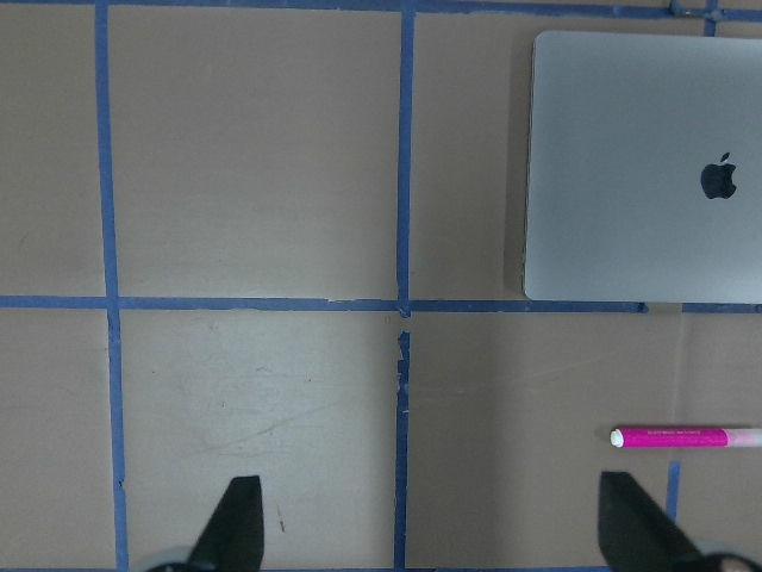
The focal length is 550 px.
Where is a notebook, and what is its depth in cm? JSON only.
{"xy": [643, 166], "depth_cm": 44.6}
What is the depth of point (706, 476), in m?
0.485
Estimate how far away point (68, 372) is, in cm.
45.3
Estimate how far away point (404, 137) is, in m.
0.441
